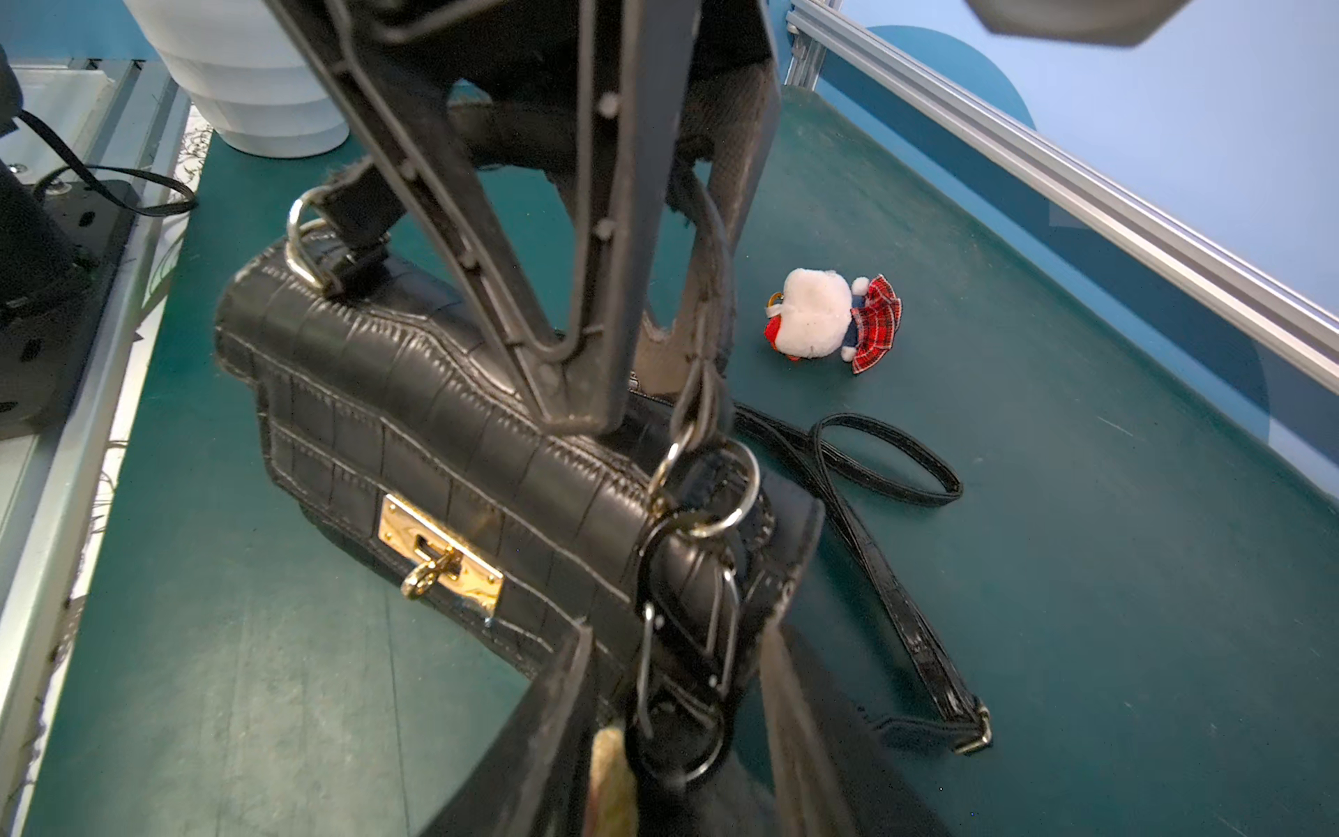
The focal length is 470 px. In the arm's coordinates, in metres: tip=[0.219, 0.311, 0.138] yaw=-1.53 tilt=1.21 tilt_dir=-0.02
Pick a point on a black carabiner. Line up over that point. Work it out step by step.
Black carabiner: pixel (683, 673)
Spot straight below the gripper: (611, 764)
Gap right in the image ≈ 0.007 m
Gap up in the image ≈ 0.004 m
Image right, in the arm's axes = (cos(yaw), sin(yaw)) = (cos(-1.53), sin(-1.53)) = (0.041, -0.999)
Image up, in the arm's axes = (-sin(yaw), cos(yaw)) = (0.999, 0.041)
Move = gap right * image right + gap up * image up = 0.007 * (0.041, -0.999) + 0.004 * (0.999, 0.041) = (0.004, -0.007) m
Target = tip + move = (0.219, 0.311) + (0.004, -0.007) = (0.223, 0.304) m
Length of the move = sqrt(0.004^2 + (-0.007)^2) = 0.008 m
Lined up before the move (within 0.02 m)? 0.008 < 0.02, so yes
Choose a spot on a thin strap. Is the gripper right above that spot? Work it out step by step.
Thin strap: pixel (870, 566)
Spot straight below the gripper: (611, 764)
Gap right in the image ≈ 0.131 m
Gap up in the image ≈ 0.085 m
Image right, in the arm's axes = (cos(yaw), sin(yaw)) = (cos(-1.53), sin(-1.53)) = (0.041, -0.999)
Image up, in the arm's axes = (-sin(yaw), cos(yaw)) = (0.999, 0.041)
Move = gap right * image right + gap up * image up = 0.131 * (0.041, -0.999) + 0.085 * (0.999, 0.041) = (0.090, -0.127) m
Target = tip + move = (0.219, 0.311) + (0.090, -0.127) = (0.309, 0.184) m
Length of the move = sqrt(0.090^2 + (-0.127)^2) = 0.156 m
Lined up (within 0.02 m)? 0.156 >= 0.02, so no
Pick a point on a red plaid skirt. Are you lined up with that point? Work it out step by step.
Red plaid skirt: pixel (876, 326)
Spot straight below the gripper: (611, 764)
Gap right in the image ≈ 0.158 m
Gap up in the image ≈ 0.230 m
Image right, in the arm's axes = (cos(yaw), sin(yaw)) = (cos(-1.53), sin(-1.53)) = (0.041, -0.999)
Image up, in the arm's axes = (-sin(yaw), cos(yaw)) = (0.999, 0.041)
Move = gap right * image right + gap up * image up = 0.158 * (0.041, -0.999) + 0.230 * (0.999, 0.041) = (0.236, -0.148) m
Target = tip + move = (0.219, 0.311) + (0.236, -0.148) = (0.455, 0.163) m
Length of the move = sqrt(0.236^2 + (-0.148)^2) = 0.279 m
Lined up (within 0.02 m)? 0.279 >= 0.02, so no
